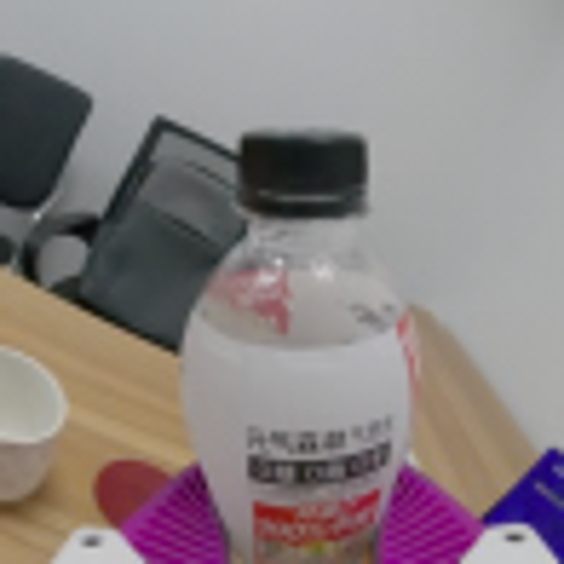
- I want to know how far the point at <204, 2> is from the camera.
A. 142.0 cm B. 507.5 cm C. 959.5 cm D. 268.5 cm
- A.
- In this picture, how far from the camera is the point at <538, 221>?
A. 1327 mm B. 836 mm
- A.
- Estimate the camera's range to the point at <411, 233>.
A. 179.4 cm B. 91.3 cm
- A.
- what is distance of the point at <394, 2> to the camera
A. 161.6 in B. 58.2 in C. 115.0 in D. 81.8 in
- B.
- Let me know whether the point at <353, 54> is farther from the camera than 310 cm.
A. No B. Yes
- A.
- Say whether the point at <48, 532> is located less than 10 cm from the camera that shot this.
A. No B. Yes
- A.
